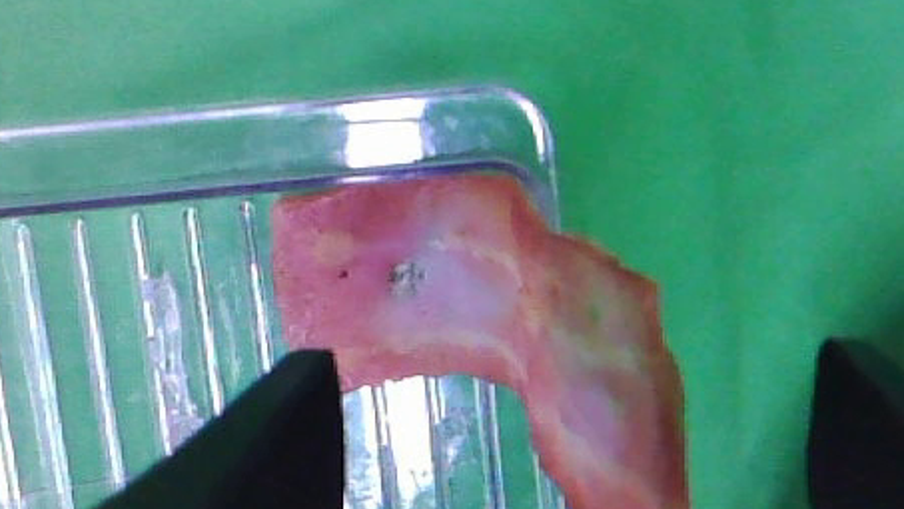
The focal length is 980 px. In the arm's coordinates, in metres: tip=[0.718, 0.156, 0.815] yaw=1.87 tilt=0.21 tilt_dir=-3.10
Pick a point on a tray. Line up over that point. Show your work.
Tray: pixel (60, 320)
Going straight down, the gripper lands at: (565, 379)
Gap right in the picture ≈ -0.097 m
Gap up in the picture ≈ -0.016 m (measured parallel to the ground, though from here the point appears above the landing spot)
Picture right, in the arm's axes = (cos(yaw), sin(yaw)) = (cos(1.87), sin(1.87)) = (-0.295, 0.956)
Picture up, in the arm's axes = (-sin(yaw), cos(yaw)) = (-0.956, -0.295)
Move = gap right * picture right + gap up * picture up = -0.097 * (-0.295, 0.956) + (-0.016) * (-0.956, -0.295) = (0.044, -0.088) m
Goal = tip + move = (0.718, 0.156) + (0.044, -0.088) = (0.762, 0.068) m
Distance to move = sqrt(0.044^2 + (-0.088)^2) = 0.098 m
Lined up before the move (within 0.02 m)? 0.098 >= 0.02, so no
